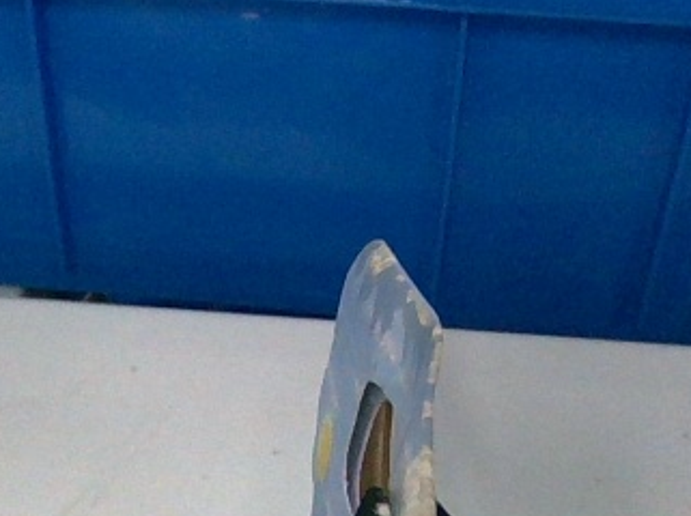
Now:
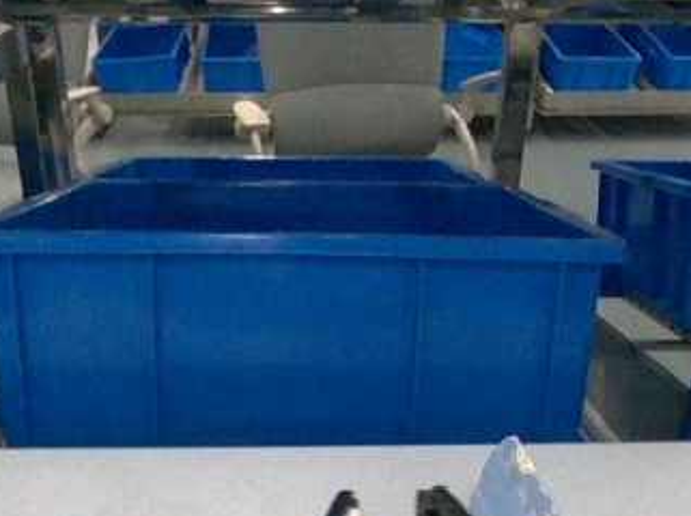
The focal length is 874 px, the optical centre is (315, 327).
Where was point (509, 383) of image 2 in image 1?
[596, 228]
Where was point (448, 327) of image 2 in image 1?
[504, 132]
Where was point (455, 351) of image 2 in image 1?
[512, 171]
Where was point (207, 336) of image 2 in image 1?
[127, 125]
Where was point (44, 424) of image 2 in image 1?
out of view
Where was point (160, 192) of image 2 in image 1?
out of view
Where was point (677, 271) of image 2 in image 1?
out of view
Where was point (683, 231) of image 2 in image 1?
out of view
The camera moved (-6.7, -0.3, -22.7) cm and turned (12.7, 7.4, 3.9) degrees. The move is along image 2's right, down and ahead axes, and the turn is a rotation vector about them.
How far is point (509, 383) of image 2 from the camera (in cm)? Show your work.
In image 1: (596, 228)
Lens distortion: small
Without the rotation = (596, 228) rotated by (-12.7, -7.4, -3.9) degrees = (474, 408)
Shift in x = 474 - 509 = -35 px
Pixels from centre = 474 - 315 = 159 px
Depth = (focal length · move right - pixels from centre · move ahead) / shift = (874 · (-6.7) - 159 · (-22.7)) / (-35) = (-5855.8 - (-3609.3)) / (-35) = -2246.5 / (-35) = 64.2 cm
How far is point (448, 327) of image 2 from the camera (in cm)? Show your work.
In image 1: (504, 132)
Lens distortion: small
Without the rotation = (504, 132) rotated by (-12.7, -7.4, -3.9) degrees = (378, 323)
Shift in x = 378 - 448 = -70 px
Pixels from centre = 378 - 315 = 63 px
Depth = (focal length · move right - pixels from centre · move ahead) / shift = (874 · (-6.7) - 63 · (-22.7)) / (-70) = (-5855.8 - (-1430.1)) / (-70) = -4425.7 / (-70) = 63.2 cm
